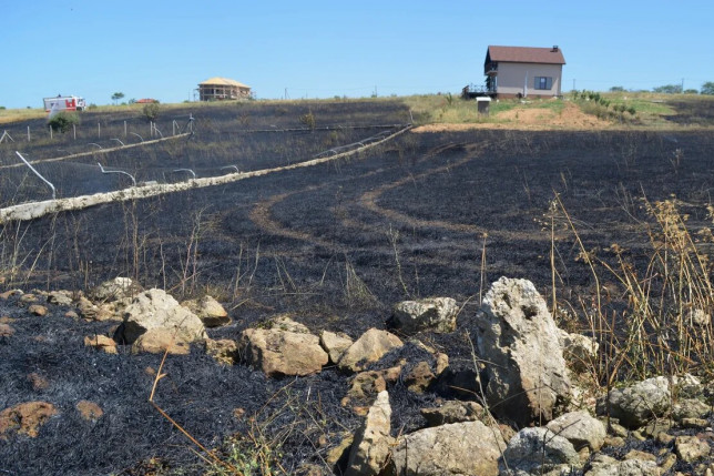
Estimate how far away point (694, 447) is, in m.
3.07
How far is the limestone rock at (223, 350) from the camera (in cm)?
497.7
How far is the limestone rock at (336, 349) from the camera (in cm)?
497.3
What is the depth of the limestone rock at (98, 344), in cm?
476.6
